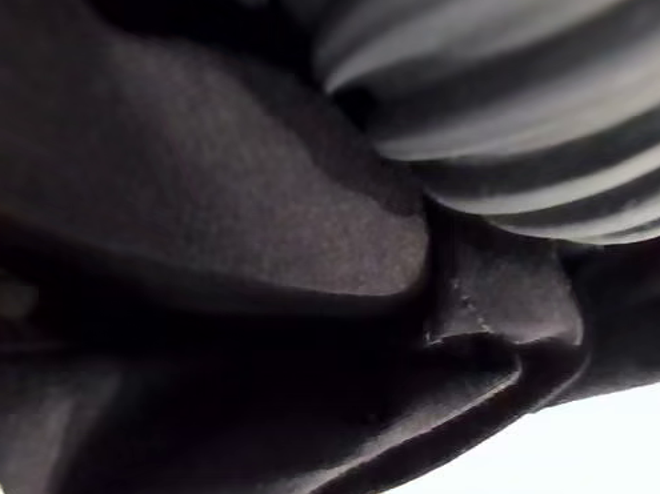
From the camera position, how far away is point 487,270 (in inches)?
2.66

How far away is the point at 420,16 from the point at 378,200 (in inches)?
0.94

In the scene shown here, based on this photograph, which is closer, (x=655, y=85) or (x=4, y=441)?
(x=655, y=85)

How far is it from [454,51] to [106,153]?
1.86 inches

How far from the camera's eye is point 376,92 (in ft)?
0.21

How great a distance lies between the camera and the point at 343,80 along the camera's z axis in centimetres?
6.3

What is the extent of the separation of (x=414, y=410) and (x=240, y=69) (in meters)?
0.07

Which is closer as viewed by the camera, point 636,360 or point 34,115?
point 34,115

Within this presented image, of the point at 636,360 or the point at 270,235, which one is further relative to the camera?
the point at 636,360

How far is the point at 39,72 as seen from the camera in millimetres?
53

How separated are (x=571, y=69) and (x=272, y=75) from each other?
0.04 metres

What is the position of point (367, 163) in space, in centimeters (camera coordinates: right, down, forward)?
(0.6, -1.3, 6.2)

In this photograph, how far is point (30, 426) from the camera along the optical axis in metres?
0.08

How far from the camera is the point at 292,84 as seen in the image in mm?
64

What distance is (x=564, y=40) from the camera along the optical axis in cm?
5.2

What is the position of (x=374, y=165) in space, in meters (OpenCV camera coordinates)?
(0.007, -0.012, 0.062)

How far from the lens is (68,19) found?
0.05 meters
